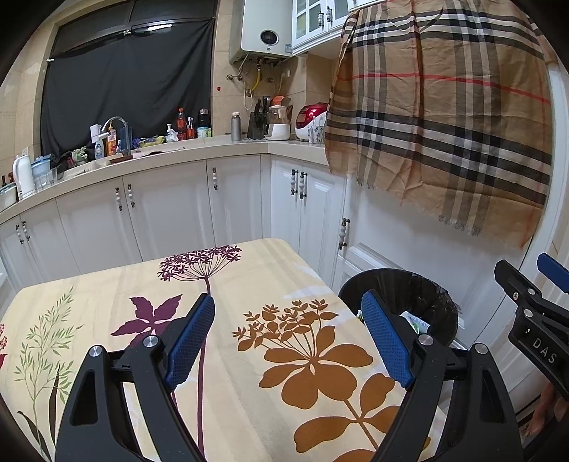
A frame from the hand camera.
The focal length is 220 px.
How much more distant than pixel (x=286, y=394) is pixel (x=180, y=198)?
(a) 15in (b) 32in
b
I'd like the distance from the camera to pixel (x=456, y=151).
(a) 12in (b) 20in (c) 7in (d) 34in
a
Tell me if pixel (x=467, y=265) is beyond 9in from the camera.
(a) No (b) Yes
b
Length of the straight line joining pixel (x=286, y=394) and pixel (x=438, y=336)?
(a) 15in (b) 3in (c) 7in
a
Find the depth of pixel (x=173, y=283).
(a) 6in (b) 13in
b
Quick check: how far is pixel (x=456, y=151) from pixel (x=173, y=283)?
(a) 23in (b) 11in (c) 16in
a
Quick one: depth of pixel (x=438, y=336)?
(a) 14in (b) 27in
a
